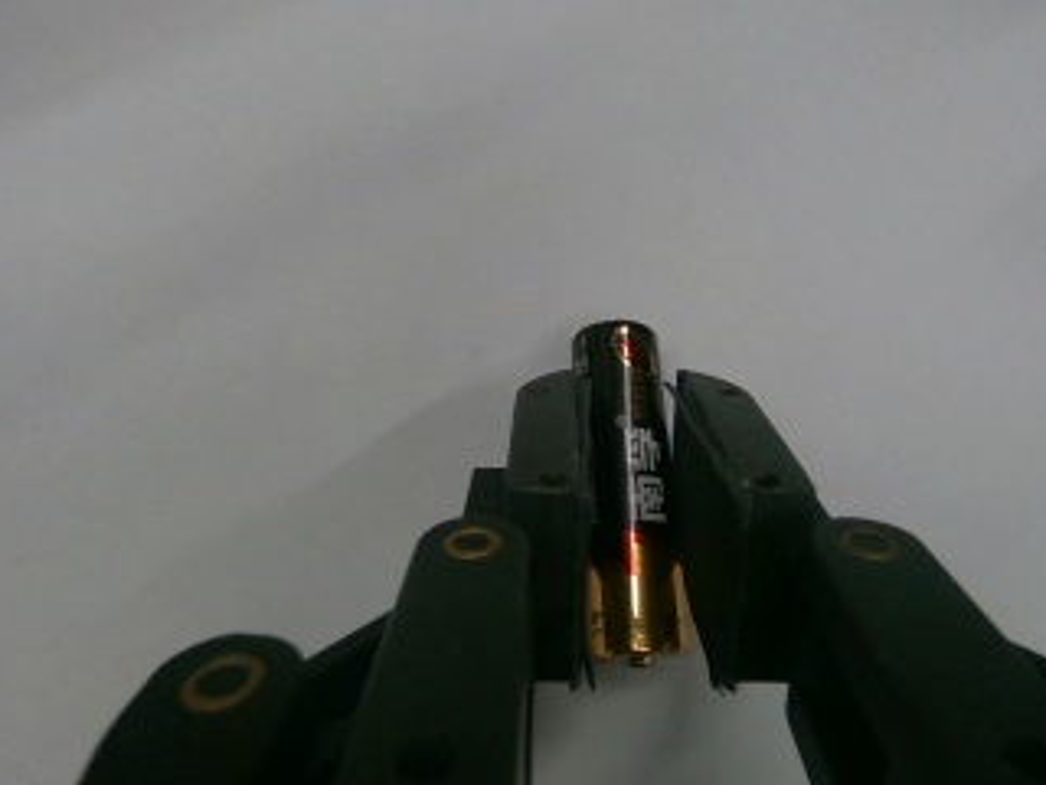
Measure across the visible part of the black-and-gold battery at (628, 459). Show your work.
Physical span ≈ 4.6 cm
Endpoints: (620, 321), (640, 664)
Span in the image = √((640 - 620)² + (664 - 321)²) = 344 px
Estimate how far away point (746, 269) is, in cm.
13.4
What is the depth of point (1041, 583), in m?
0.117
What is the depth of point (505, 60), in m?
0.148
